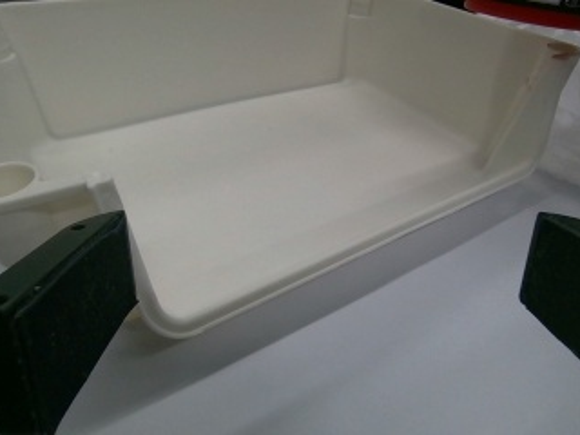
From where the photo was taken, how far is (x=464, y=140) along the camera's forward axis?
11.37 inches

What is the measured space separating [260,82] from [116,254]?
269 millimetres

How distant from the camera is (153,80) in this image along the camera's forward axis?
27.6 centimetres

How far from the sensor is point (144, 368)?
6.10 inches

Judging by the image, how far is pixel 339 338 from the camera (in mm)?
169

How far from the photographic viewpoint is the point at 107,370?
0.154 metres

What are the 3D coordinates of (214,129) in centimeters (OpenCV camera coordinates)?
(-5.5, -6.4, 28.5)

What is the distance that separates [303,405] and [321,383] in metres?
0.011

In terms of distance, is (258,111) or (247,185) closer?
(247,185)

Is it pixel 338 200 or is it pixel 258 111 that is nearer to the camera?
pixel 338 200

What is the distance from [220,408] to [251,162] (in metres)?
0.156

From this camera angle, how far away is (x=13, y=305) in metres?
0.056

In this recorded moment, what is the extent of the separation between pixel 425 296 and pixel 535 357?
50mm

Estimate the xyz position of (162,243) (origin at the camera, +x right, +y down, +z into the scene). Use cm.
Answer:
(-6.5, 1.3, 20.0)

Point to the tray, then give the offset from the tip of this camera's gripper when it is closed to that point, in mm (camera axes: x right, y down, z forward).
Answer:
[265, 209], offset (-23, -12, 112)

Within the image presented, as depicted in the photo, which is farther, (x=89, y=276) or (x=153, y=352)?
(x=153, y=352)

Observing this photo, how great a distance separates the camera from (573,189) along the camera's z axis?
0.256 meters

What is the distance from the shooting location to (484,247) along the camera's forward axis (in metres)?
0.214
